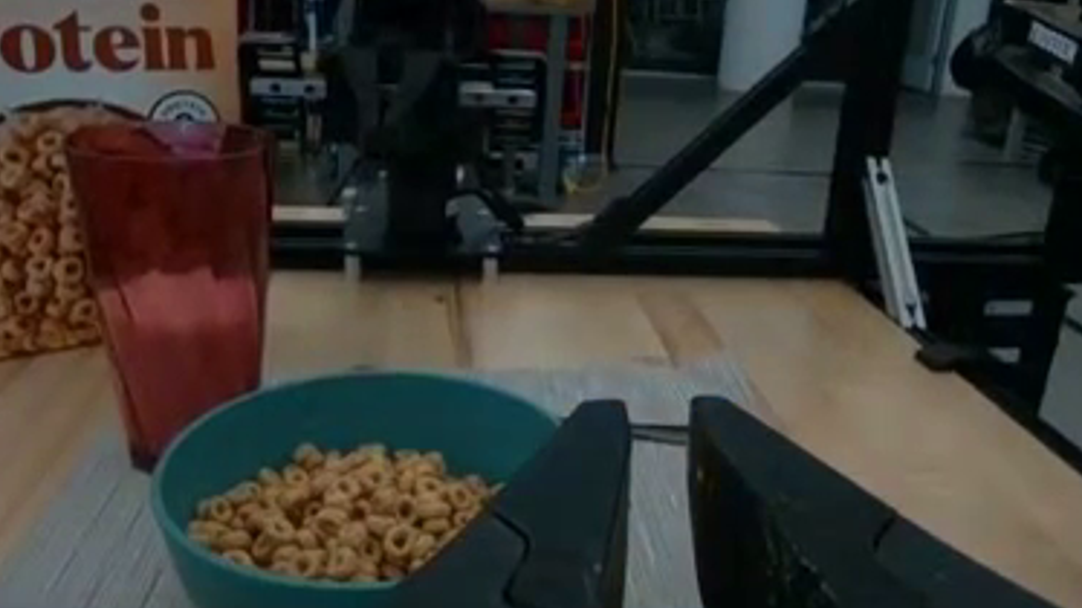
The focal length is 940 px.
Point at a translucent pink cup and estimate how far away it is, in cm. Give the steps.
Location: (172, 189)
Endpoints: (96, 299), (264, 288)
Size in pixels = sqrt((264 - 96)^2 + (299 - 288)^2) = 168 px
True size ≈ 7.3 cm
Depth = focal length * true size / size in pixels = 940 * 7.3 / 168 = 40.8 cm
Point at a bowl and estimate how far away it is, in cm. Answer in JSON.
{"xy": [455, 418], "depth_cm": 40.9}
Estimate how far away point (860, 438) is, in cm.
55.1
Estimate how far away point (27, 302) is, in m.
0.557
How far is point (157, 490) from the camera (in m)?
0.314
